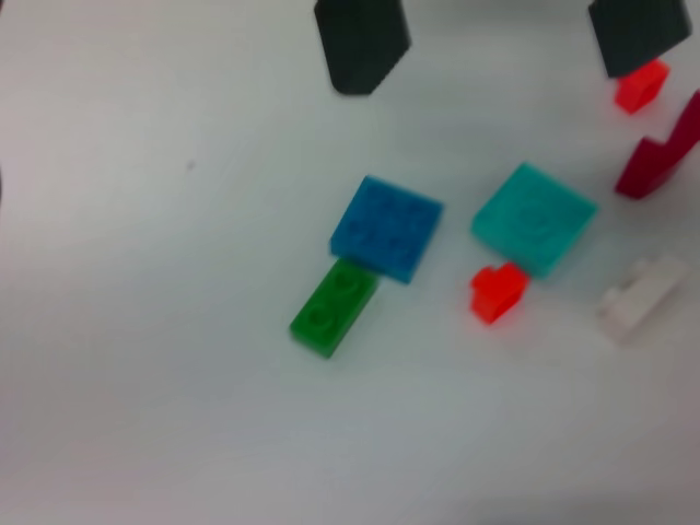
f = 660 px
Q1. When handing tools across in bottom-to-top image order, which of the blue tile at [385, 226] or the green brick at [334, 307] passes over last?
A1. the blue tile

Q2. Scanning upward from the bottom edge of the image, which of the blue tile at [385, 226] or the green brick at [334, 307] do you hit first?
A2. the green brick

